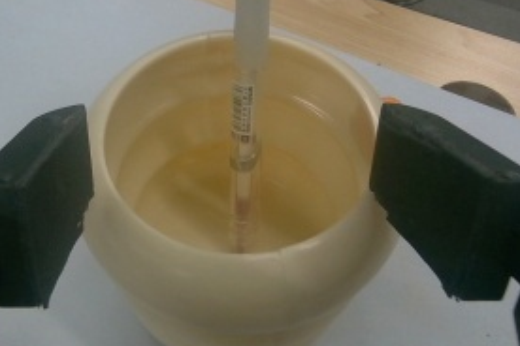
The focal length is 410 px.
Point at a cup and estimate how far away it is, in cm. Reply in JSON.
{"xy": [227, 305], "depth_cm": 9.8}
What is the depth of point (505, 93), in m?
0.278
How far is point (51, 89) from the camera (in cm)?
26.7
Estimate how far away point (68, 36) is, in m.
0.298
